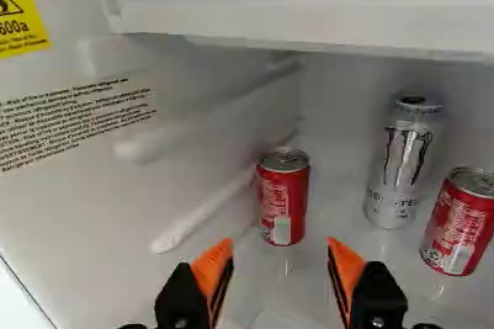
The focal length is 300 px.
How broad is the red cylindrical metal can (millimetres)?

Just about 52 mm.

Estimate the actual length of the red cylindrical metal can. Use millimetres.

Roughly 110 mm at its longest.

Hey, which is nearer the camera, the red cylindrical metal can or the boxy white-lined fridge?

The boxy white-lined fridge is nearer.

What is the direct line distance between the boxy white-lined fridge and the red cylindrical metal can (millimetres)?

Approximately 196 mm.

